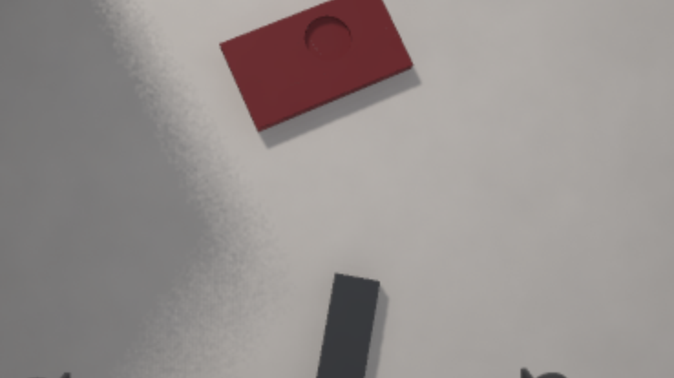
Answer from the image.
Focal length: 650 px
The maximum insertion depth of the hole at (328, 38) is 0.003m.
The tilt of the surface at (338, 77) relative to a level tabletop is 0 deg.
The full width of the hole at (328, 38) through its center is 0.028m.
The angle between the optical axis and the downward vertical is 10 deg.
